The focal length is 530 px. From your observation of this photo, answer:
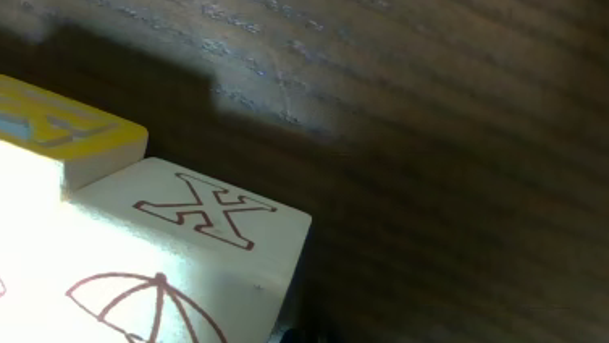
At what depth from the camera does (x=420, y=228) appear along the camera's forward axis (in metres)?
0.089

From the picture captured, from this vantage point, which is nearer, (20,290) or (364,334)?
(20,290)

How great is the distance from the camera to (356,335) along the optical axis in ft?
0.311

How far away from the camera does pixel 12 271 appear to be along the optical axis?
72 mm

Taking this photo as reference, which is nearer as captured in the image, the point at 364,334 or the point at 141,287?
the point at 141,287

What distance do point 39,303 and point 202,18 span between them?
50 mm

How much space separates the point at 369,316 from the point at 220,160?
0.125 feet

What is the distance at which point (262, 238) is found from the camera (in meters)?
0.077

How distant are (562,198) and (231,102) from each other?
5.7 centimetres

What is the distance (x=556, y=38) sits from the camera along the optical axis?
81 millimetres

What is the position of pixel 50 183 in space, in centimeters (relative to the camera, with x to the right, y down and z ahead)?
(-3.3, 0.2, 6.8)

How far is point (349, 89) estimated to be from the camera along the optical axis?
3.37 inches

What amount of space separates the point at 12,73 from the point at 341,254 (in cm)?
6.6

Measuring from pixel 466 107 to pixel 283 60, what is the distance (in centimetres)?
3.0

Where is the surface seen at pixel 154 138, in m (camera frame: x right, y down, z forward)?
(-0.026, -0.006, 0.091)

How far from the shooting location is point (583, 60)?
81 millimetres

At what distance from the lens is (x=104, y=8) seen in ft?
0.285

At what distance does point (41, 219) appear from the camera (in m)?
0.069

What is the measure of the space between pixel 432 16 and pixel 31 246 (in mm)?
67

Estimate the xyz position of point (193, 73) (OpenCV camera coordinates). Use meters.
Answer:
(-0.019, -0.016, 0.088)
